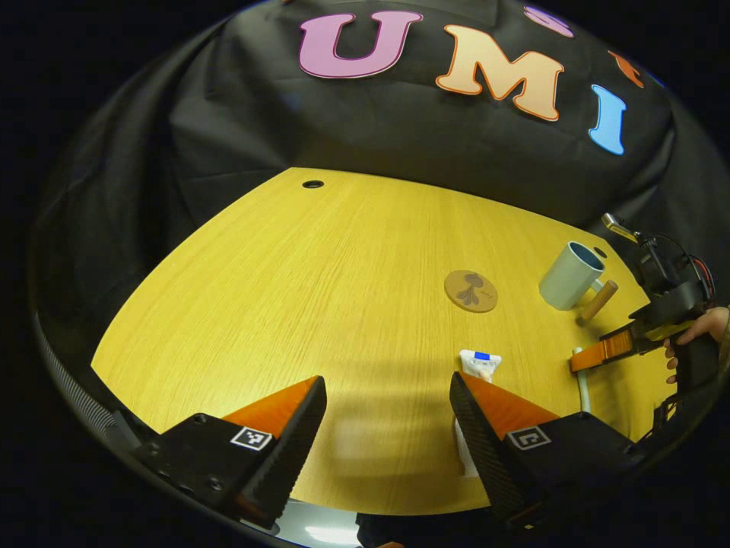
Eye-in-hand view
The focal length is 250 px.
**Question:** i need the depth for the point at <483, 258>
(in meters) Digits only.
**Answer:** 0.387

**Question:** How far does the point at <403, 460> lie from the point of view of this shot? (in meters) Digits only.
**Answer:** 0.151

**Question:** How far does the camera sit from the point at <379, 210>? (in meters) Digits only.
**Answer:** 0.483

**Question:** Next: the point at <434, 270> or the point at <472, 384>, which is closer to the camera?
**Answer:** point at <472, 384>

